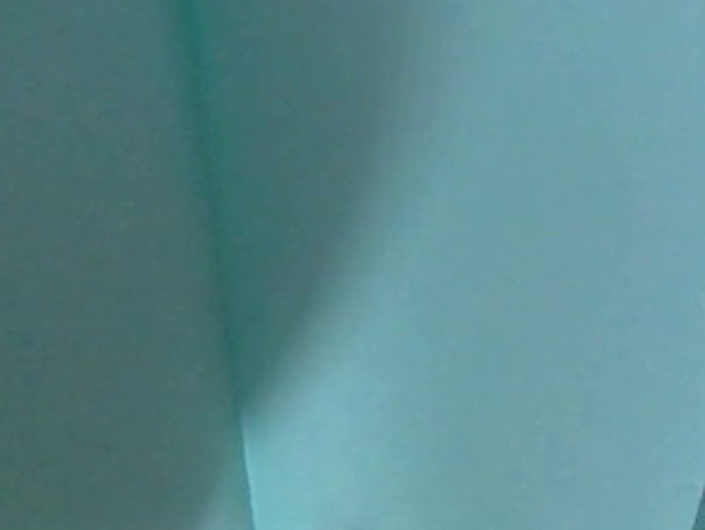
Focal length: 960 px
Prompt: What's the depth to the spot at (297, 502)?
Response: 106 millimetres

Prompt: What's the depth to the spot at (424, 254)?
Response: 106 millimetres

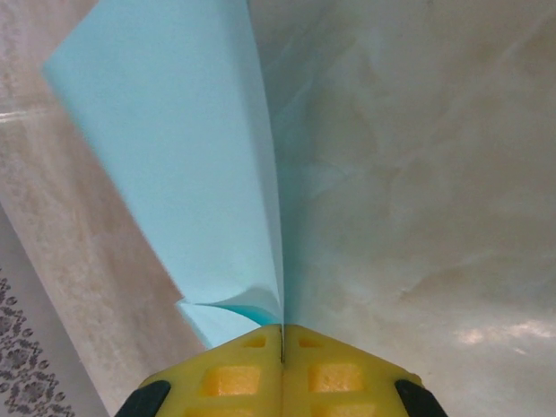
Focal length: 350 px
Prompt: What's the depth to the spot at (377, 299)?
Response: 111 millimetres

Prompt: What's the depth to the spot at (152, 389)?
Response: 61 millimetres

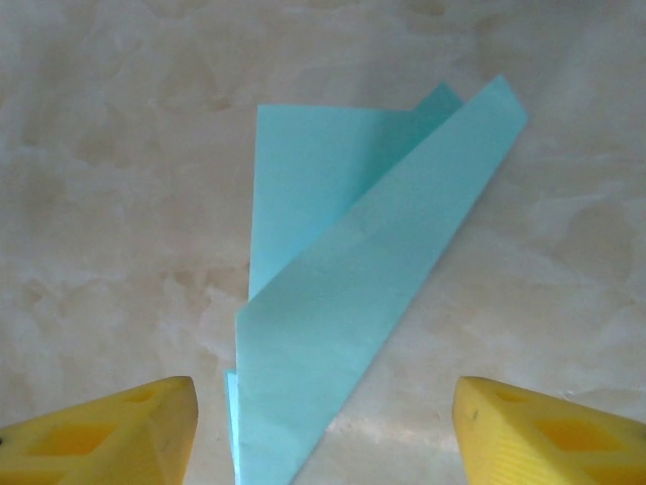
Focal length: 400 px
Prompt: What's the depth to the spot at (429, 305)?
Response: 145 millimetres

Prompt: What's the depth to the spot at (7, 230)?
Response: 209 millimetres

